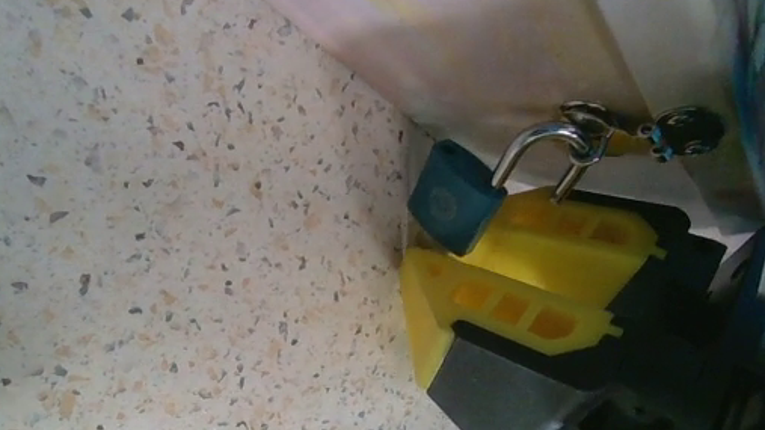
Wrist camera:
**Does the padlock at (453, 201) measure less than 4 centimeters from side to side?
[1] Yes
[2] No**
1

